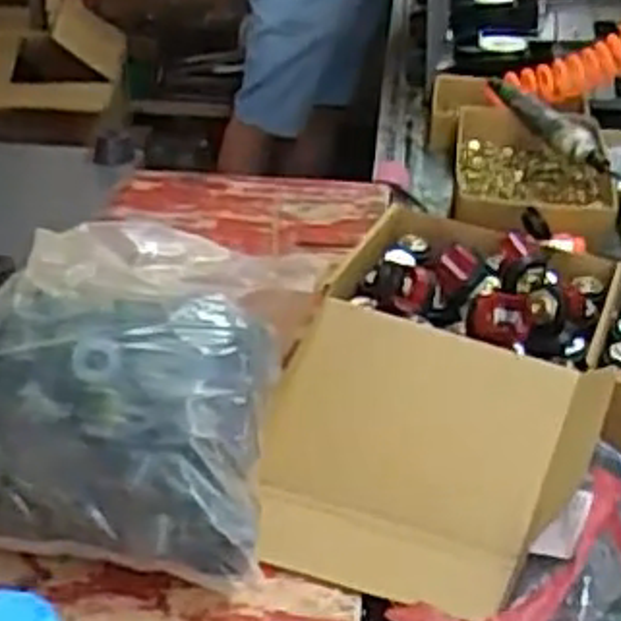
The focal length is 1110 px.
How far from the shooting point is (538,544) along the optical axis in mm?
808

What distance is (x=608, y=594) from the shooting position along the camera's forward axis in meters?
0.764

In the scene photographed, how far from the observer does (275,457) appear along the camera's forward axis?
91.9 cm

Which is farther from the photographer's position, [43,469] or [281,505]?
[281,505]

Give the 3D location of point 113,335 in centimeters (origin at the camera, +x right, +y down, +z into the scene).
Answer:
(-13.8, 1.8, 80.2)

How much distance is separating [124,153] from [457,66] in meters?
0.560

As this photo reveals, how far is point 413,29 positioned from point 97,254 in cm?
119.0

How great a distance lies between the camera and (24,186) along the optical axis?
1.400 meters

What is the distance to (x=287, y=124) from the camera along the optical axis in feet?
7.812

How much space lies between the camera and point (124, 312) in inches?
32.65

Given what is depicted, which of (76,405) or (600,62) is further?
(600,62)

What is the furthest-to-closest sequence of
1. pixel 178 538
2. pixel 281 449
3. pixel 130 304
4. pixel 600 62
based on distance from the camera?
pixel 600 62, pixel 281 449, pixel 130 304, pixel 178 538

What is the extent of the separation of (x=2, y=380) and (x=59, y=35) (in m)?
1.993

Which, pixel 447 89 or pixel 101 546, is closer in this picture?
pixel 101 546

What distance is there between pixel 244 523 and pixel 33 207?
76.3cm

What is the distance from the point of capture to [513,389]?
91.4 cm

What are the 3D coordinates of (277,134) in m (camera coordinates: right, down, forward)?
(-0.069, -0.378, 2.402)

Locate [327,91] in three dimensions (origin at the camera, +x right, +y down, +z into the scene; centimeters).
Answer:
(3.7, -45.5, 231.8)

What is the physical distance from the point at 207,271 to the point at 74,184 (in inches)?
19.66

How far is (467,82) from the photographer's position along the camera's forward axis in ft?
5.240

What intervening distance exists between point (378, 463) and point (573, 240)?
0.404 metres

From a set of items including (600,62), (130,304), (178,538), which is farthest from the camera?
(600,62)

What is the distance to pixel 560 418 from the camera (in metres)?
0.878
